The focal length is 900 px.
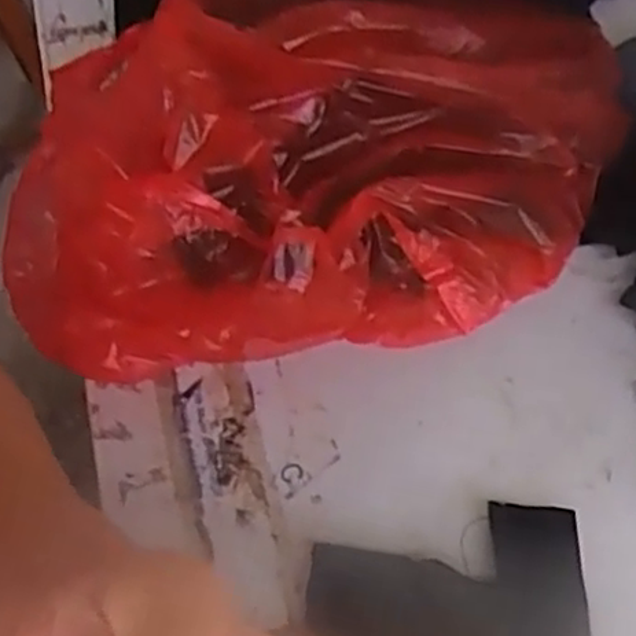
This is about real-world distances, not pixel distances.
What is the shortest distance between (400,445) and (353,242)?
11.8 cm

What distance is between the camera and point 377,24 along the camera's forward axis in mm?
506

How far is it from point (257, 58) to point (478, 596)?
1.006 feet

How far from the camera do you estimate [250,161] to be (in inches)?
20.63

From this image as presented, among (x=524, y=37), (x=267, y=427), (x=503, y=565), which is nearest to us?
(x=503, y=565)

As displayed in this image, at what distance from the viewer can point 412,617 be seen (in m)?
0.452

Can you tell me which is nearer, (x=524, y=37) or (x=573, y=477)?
(x=573, y=477)

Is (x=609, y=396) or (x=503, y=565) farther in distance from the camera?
(x=609, y=396)

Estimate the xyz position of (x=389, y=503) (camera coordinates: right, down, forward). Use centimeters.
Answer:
(4.0, 10.4, 49.4)

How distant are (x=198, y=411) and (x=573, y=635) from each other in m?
0.241

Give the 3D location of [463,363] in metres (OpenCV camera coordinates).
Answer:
(0.088, 0.028, 0.533)

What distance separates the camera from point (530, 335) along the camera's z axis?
1.770 ft

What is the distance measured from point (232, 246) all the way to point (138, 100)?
95 millimetres

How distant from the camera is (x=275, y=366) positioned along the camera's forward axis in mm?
527

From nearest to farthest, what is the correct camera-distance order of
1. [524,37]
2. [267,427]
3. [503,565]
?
[503,565] → [267,427] → [524,37]

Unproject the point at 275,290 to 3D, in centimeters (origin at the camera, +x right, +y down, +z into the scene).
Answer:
(-2.3, -1.4, 49.6)

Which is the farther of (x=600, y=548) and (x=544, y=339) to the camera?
(x=544, y=339)

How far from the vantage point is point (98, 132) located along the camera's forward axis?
1.707ft

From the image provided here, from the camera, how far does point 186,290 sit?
1.691ft

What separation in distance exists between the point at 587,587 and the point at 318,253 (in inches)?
9.09

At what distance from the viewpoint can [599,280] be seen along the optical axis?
1.831 ft

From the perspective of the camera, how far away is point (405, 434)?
511 millimetres

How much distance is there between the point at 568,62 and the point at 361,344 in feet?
0.743
